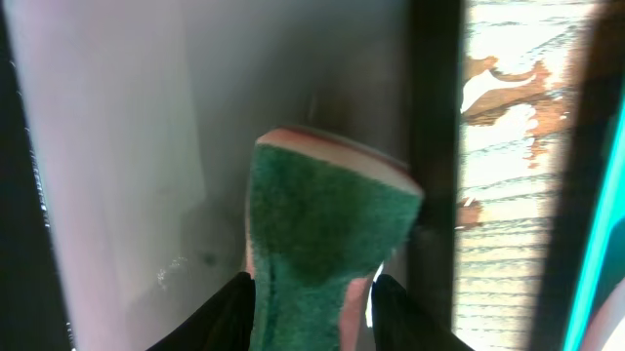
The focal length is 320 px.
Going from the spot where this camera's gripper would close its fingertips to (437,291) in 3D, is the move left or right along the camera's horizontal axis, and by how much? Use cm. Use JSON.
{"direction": "right", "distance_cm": 4.9}

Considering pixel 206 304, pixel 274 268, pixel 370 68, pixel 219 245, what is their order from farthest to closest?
1. pixel 219 245
2. pixel 370 68
3. pixel 274 268
4. pixel 206 304

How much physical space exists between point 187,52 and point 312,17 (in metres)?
0.05

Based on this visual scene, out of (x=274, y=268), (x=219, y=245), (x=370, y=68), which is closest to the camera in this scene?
(x=274, y=268)

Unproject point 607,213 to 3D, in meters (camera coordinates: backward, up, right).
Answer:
(-0.092, -0.011, 0.086)

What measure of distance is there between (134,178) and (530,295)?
0.558 feet

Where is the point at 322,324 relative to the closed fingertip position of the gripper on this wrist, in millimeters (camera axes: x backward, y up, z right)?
(-1, -11, 4)

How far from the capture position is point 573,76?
0.334 ft

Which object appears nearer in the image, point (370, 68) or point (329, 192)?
point (329, 192)

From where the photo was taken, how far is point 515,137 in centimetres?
10.9

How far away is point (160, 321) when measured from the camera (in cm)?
15.6

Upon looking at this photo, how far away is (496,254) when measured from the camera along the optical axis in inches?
4.63

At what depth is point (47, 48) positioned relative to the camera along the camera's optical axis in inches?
5.43

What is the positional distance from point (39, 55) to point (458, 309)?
20.9 cm

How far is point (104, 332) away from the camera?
165 mm

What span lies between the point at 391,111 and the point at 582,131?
6.3cm

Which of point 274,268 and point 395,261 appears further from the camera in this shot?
point 395,261

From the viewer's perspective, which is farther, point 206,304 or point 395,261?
point 395,261

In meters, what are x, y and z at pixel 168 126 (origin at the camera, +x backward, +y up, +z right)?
(-0.134, 0.021, -0.061)

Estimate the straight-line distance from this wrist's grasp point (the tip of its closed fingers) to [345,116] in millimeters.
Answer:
61

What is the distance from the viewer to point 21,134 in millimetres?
145

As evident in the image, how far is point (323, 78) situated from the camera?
11.6 cm

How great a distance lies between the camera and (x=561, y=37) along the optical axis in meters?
0.10

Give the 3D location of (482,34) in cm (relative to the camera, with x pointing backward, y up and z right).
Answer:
(-10.5, 4.7, 5.7)

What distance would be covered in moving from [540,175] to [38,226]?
0.22 metres

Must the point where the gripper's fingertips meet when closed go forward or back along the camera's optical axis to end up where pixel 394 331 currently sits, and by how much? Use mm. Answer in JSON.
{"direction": "back", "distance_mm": 22}
